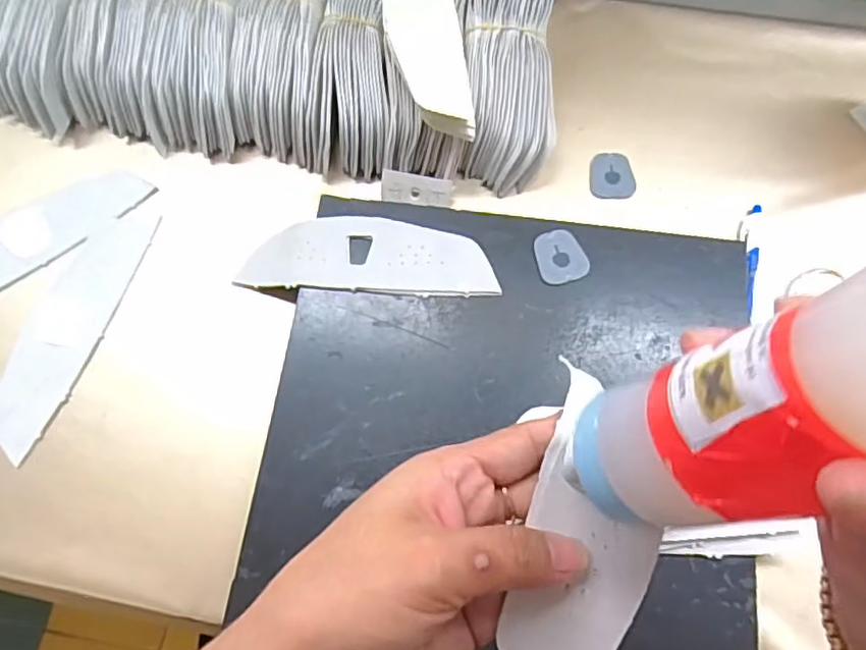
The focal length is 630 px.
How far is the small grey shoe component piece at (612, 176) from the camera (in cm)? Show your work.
Edge pixels: (589, 182), (636, 182)
Physical size ~ 3.6 cm
Size in pixels = 636 - 589 = 47 px
Depth = focal length * physical size / size in pixels = 630 * 3.6 / 47 = 48.3 cm
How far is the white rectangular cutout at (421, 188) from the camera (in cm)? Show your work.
Edge pixels: (381, 184), (453, 193)
Physical size ~ 5.5 cm
Size in pixels = sqrt((453 - 381)**2 + (193 - 184)**2) = 73 px
Depth = focal length * physical size / size in pixels = 630 * 5.5 / 73 = 47.5 cm
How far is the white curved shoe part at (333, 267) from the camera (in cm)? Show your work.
Edge pixels: (235, 275), (501, 287)
Physical size ~ 18.8 cm
Size in pixels = sqrt((501 - 235)**2 + (287 - 275)**2) = 266 px
Depth = focal length * physical size / size in pixels = 630 * 18.8 / 266 = 44.5 cm
